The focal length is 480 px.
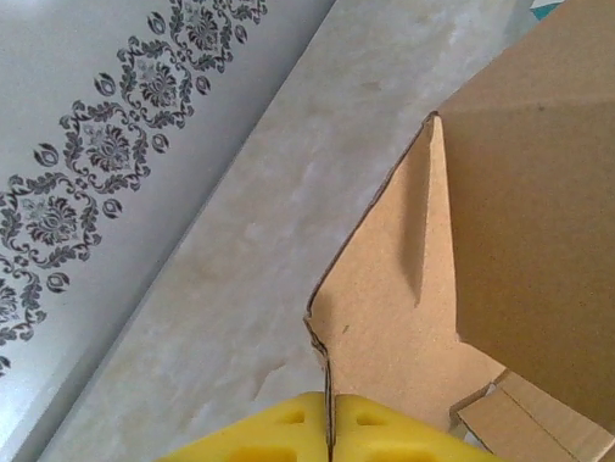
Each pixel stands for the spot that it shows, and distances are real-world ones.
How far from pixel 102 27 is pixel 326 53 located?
0.591 feet

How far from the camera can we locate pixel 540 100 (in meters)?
0.078

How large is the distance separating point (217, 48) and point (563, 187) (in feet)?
1.152

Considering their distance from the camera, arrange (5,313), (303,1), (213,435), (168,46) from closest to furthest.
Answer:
(213,435) → (5,313) → (168,46) → (303,1)

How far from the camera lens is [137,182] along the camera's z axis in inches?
13.67

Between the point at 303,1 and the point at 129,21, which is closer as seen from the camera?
the point at 129,21

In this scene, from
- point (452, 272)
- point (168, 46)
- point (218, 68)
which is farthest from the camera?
point (218, 68)

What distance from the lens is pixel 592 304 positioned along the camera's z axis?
84 mm

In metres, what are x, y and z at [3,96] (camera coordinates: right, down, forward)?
(-0.168, -0.074, 0.271)

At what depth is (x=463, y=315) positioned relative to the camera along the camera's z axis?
123mm

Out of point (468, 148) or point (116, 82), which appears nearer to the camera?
point (468, 148)

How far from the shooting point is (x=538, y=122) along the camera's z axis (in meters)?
0.079

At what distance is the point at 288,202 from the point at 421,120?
10.8cm

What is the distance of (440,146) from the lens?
0.324 feet

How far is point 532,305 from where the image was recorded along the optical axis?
96 millimetres

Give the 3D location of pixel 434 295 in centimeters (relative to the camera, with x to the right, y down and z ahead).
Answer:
(3.1, 1.6, 11.7)

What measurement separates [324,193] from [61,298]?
18.6 centimetres

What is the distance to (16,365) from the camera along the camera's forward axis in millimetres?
302

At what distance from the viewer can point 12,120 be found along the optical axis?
10.90 inches

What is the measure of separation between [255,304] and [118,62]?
18.2 cm

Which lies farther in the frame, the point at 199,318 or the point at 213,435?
the point at 199,318

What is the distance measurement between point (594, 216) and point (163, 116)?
0.328 metres

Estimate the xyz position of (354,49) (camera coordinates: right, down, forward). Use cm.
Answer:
(4.0, -15.0, 40.0)
